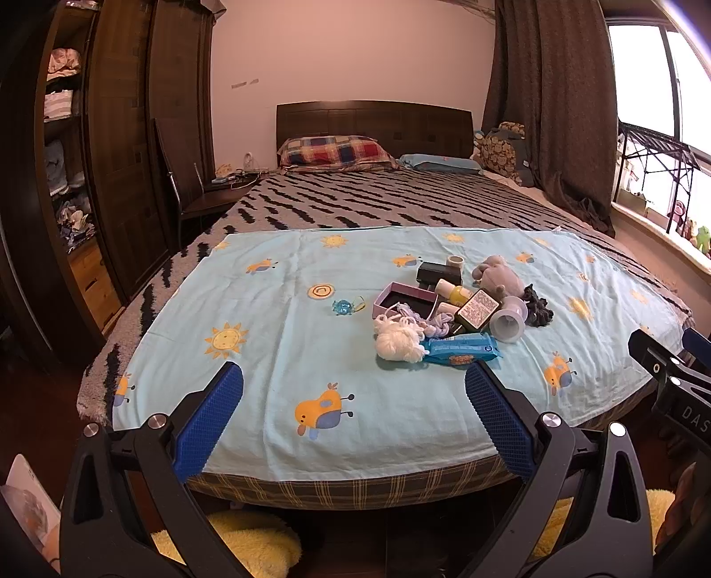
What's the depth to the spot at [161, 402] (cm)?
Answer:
23.5 cm.
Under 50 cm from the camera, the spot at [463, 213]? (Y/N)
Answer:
N.
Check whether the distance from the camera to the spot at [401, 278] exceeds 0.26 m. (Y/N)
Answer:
Y.
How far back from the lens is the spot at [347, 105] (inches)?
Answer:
63.3 in.
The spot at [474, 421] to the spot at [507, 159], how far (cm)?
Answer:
180.7 cm.
